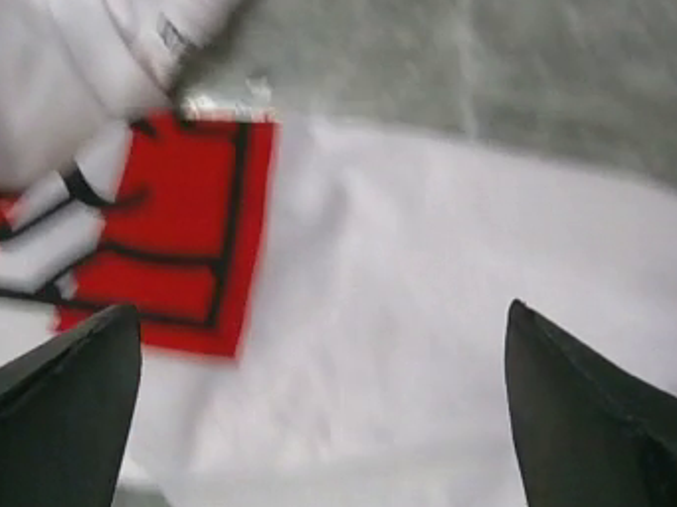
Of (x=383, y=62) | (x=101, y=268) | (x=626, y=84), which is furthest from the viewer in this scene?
(x=383, y=62)

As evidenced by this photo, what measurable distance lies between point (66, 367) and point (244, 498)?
0.25 metres

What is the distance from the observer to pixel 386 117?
326mm

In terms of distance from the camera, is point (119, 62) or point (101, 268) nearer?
point (101, 268)

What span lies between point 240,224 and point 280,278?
4.0 cm

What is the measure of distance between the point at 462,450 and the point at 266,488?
0.09 metres

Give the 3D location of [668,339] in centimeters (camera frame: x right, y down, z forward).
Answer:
(13.0, 3.4, 30.6)

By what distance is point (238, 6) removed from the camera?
0.34 metres

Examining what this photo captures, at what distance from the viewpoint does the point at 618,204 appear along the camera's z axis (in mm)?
308

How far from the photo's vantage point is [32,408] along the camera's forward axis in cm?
10.0

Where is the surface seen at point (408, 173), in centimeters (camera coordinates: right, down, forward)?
(2.9, -3.4, 32.5)

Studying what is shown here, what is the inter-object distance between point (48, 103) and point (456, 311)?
0.19m

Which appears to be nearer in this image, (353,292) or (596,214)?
(596,214)

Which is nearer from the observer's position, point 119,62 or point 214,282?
point 214,282

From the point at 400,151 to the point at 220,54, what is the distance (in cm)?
9.1

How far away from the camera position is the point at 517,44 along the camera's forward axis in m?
0.31

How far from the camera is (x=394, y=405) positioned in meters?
0.33

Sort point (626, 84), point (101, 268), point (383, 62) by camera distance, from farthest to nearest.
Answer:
point (383, 62)
point (626, 84)
point (101, 268)

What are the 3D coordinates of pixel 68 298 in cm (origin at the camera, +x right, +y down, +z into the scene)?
(-9.4, 1.5, 27.1)

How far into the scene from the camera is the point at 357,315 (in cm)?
33.2

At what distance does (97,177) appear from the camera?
286mm

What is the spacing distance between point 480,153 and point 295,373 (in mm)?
119

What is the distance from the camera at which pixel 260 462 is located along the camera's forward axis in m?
0.32
